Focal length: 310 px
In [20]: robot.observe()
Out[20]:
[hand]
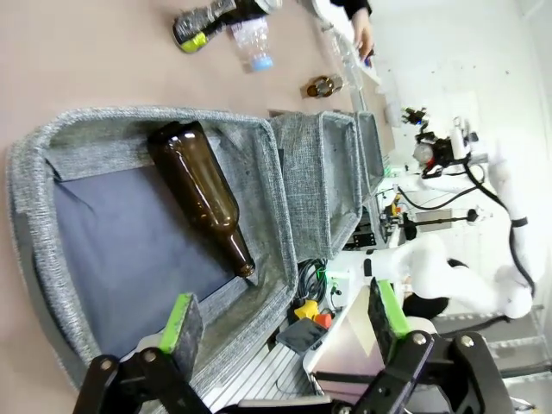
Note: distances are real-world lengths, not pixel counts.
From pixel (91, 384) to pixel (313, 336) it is 657 mm.
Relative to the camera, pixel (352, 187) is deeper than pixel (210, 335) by 379 mm.
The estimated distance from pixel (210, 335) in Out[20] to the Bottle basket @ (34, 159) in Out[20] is 247 mm.
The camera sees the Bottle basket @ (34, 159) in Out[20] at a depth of 122 mm.
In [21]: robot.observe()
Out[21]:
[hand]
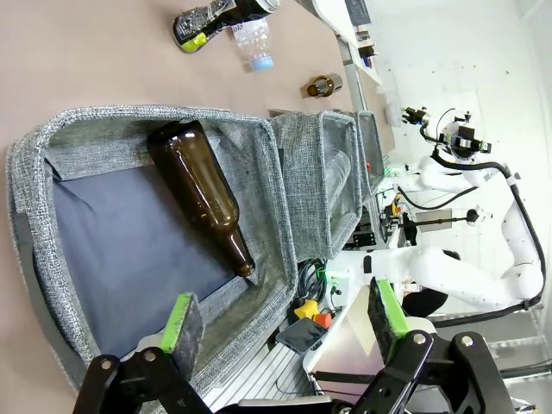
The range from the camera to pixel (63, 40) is 200 mm.
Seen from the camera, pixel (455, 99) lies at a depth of 2687 mm.
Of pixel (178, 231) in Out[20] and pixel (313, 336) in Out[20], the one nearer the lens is pixel (178, 231) in Out[20].
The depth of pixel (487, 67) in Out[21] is 2392 mm.
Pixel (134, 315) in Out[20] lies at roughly 253 mm from the camera.
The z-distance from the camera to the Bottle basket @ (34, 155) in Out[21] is 121 mm.
